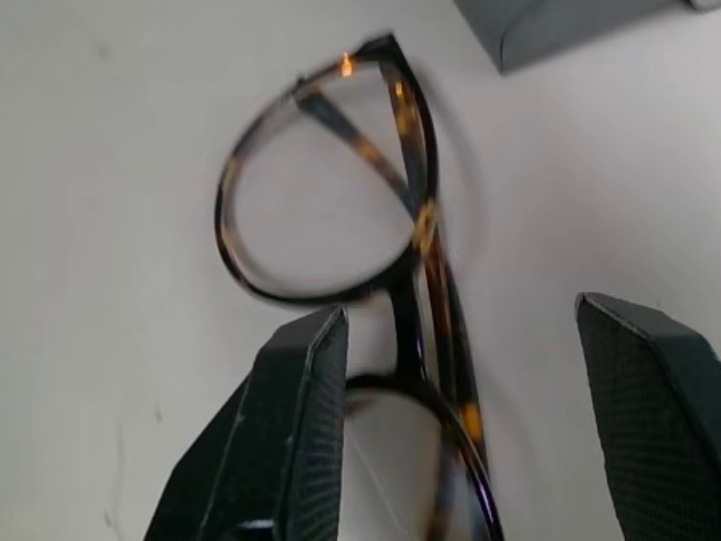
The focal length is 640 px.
### At what distance from the camera does the surface at column 660, row 395 appear? Reply in plain English.
Its depth is about 6.9 cm.

### How far off is the surface at column 342, row 212 from the surface at column 268, row 130? Reply in plain English.
Around 2.8 cm, point to point.

### Depth reading at the surface at column 268, row 130? Reply in plain English.
I'd estimate 15.3 cm.

